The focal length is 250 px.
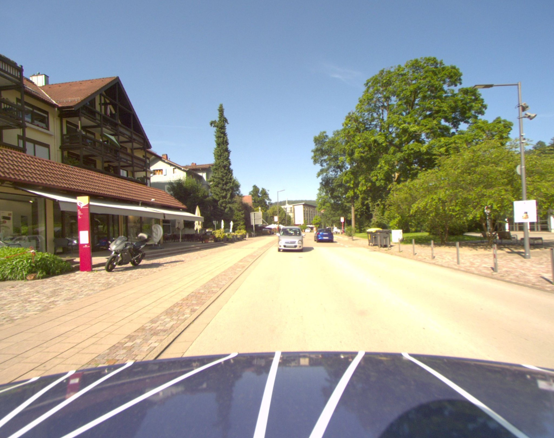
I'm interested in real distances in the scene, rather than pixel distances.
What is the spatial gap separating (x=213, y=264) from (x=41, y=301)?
616 cm

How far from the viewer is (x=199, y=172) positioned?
146 ft

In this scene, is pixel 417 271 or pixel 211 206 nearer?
pixel 417 271

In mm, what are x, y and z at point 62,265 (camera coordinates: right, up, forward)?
(-7189, -1571, 8259)

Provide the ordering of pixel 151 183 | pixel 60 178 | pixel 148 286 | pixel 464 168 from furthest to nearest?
pixel 151 183 → pixel 464 168 → pixel 60 178 → pixel 148 286

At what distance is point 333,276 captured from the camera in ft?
27.7

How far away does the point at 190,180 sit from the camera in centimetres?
3604

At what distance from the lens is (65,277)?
8142mm

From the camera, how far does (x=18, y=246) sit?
10464mm

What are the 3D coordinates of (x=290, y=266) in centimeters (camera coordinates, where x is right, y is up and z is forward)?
(59, -209, 1061)

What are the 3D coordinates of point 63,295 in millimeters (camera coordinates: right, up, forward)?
(-5325, -1901, 6101)

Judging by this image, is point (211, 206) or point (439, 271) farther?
point (211, 206)

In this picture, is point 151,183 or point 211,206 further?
point 151,183

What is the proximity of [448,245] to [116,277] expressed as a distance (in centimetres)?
2021

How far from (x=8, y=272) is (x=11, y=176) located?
4461 millimetres

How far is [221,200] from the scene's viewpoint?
39.1 m

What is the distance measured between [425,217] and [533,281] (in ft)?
30.6

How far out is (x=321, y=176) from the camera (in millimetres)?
46505

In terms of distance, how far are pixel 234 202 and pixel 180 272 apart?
3260 centimetres

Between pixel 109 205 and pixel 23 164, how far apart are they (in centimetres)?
360

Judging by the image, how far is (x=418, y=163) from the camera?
24691 millimetres

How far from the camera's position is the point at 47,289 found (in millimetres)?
6554

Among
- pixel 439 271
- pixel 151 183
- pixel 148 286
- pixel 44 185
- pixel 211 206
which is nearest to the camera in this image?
pixel 148 286
